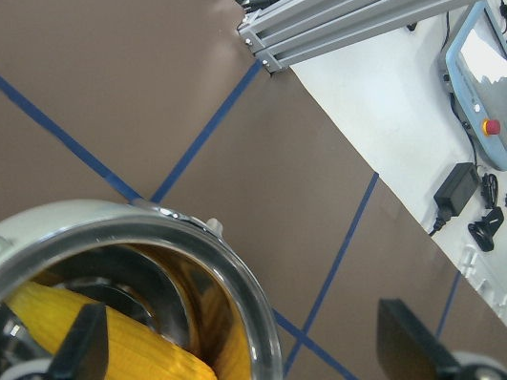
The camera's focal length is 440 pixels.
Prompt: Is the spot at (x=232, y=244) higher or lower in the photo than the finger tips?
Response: higher

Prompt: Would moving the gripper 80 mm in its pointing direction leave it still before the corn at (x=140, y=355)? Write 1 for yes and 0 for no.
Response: 1

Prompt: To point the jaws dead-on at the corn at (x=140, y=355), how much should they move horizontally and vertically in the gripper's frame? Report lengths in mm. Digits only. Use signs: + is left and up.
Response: (57, -101)

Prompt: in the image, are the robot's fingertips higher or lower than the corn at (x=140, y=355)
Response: higher

